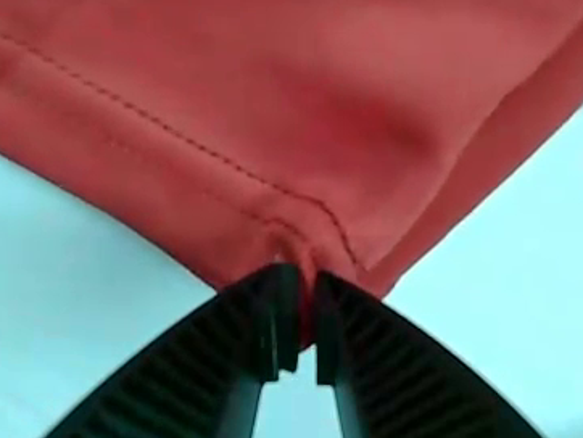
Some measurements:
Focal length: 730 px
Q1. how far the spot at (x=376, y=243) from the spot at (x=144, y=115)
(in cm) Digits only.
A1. 5.2

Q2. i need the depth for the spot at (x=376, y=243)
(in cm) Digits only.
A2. 14.9

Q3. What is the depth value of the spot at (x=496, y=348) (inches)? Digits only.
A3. 7.1

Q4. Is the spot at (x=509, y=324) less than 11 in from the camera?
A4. yes

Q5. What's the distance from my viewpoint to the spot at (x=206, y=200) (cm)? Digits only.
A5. 14.2

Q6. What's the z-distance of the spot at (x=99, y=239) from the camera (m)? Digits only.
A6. 0.158

